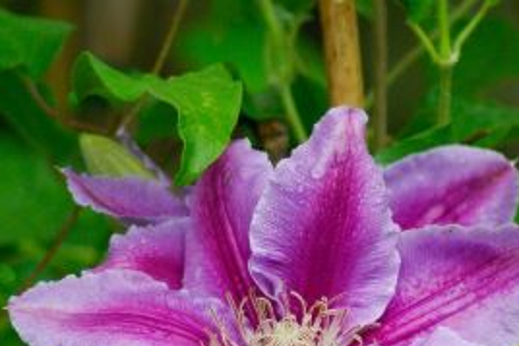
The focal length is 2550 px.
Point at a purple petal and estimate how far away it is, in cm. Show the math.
Pixel: (328, 223)
Endpoints: (328, 113), (353, 323)
Span in pixels = sqrt((353 - 328)^2 + (323 - 113)^2) = 211 px
Real span: about 5.4 cm
Distance from the camera = focal length * real span / span in pixels = 2550 * 5.4 / 211 = 65.3 cm
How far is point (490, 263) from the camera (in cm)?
65.0
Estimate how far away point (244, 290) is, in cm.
66.8
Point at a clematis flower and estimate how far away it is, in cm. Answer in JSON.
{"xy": [305, 341], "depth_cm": 65.1}
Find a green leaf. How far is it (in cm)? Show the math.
Pixel: (184, 95)
Endpoints: (78, 66), (233, 128)
Span in pixels = sqrt((233 - 78)^2 + (128 - 66)^2) = 167 px
Real span: about 4.2 cm
Distance from the camera = focal length * real span / span in pixels = 2550 * 4.2 / 167 = 64.1 cm
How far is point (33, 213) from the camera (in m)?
0.866
